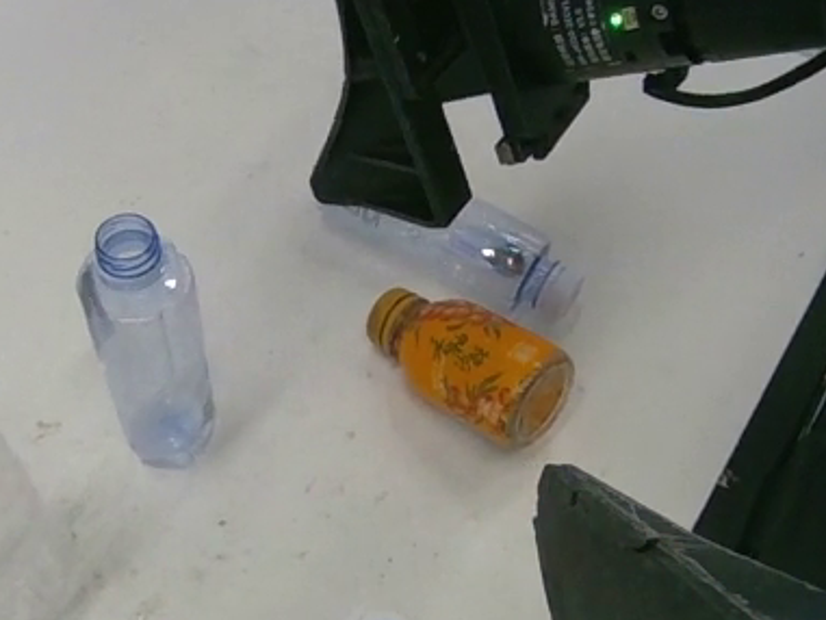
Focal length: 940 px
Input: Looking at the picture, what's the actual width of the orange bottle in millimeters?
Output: 61
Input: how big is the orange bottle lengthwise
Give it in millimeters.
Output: 124
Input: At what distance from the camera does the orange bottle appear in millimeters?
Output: 511
